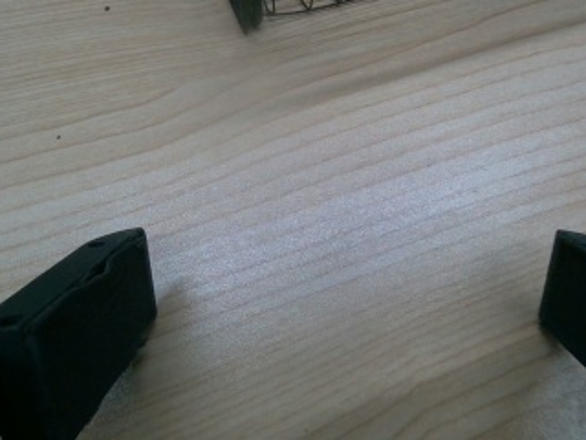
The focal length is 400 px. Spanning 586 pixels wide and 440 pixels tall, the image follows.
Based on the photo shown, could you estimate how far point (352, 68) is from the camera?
133 mm

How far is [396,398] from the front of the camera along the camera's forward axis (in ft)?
0.289

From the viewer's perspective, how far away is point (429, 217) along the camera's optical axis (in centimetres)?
10.8

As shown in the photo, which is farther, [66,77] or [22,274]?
[66,77]

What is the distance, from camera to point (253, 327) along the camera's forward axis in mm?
96

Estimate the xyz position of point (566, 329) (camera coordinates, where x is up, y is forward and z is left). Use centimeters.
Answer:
(-2.2, 7.7, -5.5)

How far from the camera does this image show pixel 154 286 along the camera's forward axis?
0.102 meters

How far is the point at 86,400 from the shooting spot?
0.065 meters

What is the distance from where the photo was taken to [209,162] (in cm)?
11.8

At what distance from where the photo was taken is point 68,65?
137 mm

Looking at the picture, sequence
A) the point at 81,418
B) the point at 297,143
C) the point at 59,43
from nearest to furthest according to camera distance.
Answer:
the point at 81,418, the point at 297,143, the point at 59,43

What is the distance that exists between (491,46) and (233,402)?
13.9 centimetres

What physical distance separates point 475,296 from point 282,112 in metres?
0.077

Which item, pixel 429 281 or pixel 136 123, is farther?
pixel 136 123

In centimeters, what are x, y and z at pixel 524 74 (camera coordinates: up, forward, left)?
(4.9, 13.0, -7.8)

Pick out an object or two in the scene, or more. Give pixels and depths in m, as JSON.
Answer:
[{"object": "bare counter", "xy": [348, 165], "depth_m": 0.116}]

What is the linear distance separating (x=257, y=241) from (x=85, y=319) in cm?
4.9

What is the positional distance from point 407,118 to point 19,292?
10.8 centimetres
